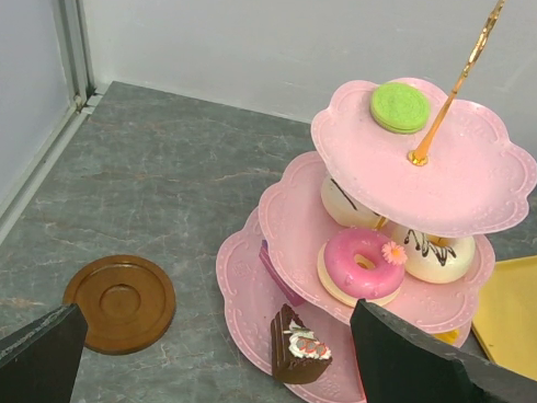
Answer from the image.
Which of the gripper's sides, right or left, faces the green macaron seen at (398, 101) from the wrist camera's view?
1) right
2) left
1)

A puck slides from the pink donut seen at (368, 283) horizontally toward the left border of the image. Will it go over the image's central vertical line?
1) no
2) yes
2)

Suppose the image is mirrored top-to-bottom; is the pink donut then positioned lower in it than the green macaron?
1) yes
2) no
2)

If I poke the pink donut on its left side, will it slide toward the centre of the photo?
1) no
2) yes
1)

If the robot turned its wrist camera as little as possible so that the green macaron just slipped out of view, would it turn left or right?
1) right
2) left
2)

